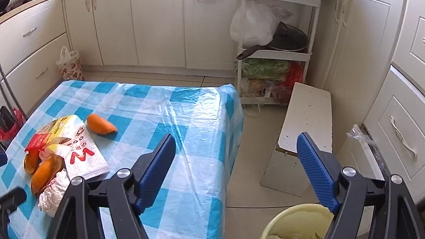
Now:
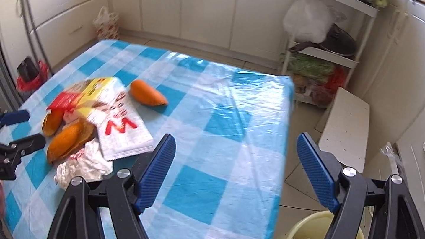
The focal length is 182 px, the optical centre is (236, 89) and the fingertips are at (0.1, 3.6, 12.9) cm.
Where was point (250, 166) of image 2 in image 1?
[187, 174]
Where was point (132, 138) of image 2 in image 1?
[91, 163]
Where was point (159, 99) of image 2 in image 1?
[109, 128]
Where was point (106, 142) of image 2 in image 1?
[71, 169]
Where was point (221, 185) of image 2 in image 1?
[164, 193]
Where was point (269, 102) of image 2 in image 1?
[204, 113]
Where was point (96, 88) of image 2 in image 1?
[60, 126]
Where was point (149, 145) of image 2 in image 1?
[105, 167]
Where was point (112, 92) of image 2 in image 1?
[73, 128]
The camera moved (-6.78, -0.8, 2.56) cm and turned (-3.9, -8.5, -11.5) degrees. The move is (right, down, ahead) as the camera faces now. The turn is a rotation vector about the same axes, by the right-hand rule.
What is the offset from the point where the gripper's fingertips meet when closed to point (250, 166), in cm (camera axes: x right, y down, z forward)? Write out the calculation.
In image 1: (187, 174)
Lens distortion: too large to triangulate
Depth ≈ 20.4 cm
Right of the camera ≈ 1.7 cm
Down from the camera ≈ 9.3 cm
Offset = (right, down, depth) − fingertips = (1.7, 9.3, 20.4) − (0.1, 3.6, 12.9) = (1.6, 5.7, 7.5) cm
Would closing now pinch that exact spot? no
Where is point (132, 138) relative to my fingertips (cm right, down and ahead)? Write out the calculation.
In image 1: (91, 163)
Lens distortion: too large to triangulate
Depth ≈ 19.7 cm
Right of the camera ≈ -13.1 cm
Down from the camera ≈ 6.2 cm
Offset = (right, down, depth) − fingertips = (-13.1, 6.2, 19.7) − (0.1, 3.6, 12.9) = (-13.2, 2.6, 6.8) cm
Would closing now pinch that exact spot? no
